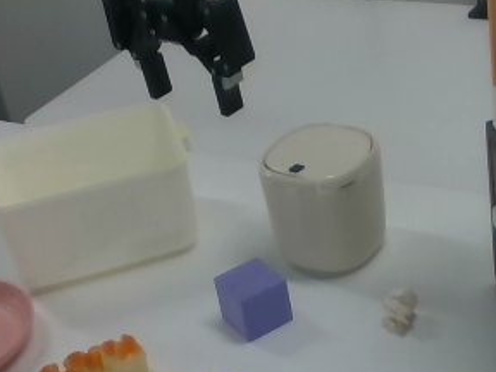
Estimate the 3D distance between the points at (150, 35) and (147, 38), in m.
0.006
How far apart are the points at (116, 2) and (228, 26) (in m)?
0.128
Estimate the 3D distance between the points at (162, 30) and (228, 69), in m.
0.074
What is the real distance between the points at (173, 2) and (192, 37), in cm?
3.1
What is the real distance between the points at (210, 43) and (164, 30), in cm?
4.5
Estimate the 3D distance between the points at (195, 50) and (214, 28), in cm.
3.3
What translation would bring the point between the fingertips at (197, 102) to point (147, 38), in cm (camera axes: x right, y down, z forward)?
-4.0, -5.2, -1.8
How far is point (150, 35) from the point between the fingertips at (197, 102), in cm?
6.9
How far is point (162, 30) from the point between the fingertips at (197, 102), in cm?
7.3
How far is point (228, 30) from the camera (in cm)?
82.1
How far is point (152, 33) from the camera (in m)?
0.876
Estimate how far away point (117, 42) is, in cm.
91.3
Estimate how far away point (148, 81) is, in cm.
91.7
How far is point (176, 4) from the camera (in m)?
0.835
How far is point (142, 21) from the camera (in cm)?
86.2
